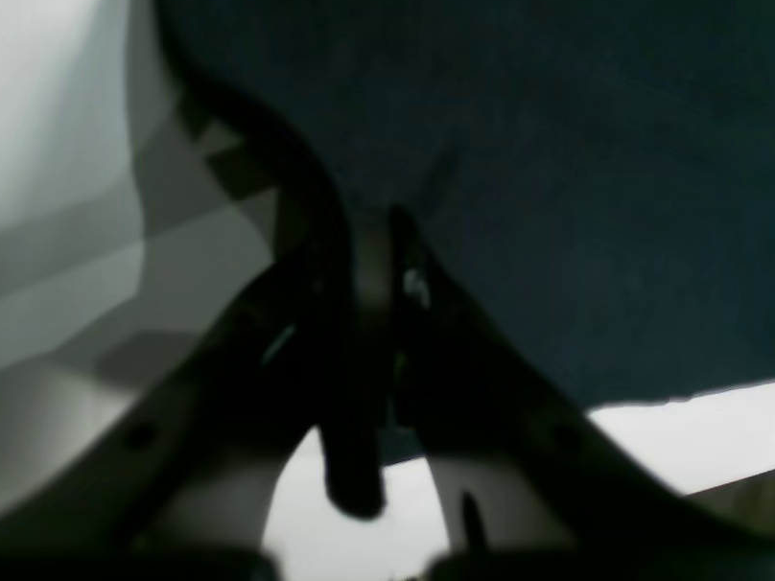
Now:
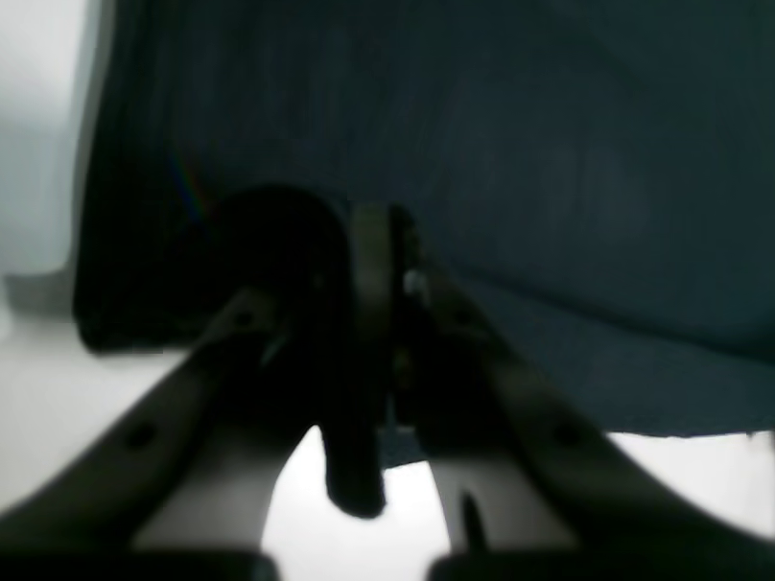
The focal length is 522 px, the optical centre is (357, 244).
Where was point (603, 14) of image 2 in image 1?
out of view
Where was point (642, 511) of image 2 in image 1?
on the gripper
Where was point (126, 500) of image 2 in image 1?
on the gripper
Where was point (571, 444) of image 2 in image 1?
on the gripper
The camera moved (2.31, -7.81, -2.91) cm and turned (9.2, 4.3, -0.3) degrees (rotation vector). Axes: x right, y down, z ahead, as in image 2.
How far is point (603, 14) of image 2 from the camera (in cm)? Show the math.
In image 1: out of view, so can't triangulate
Depth: about 26.5 cm
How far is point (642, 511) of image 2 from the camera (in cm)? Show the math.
In image 1: it moves with the camera, so can't triangulate
Depth: about 5.3 cm
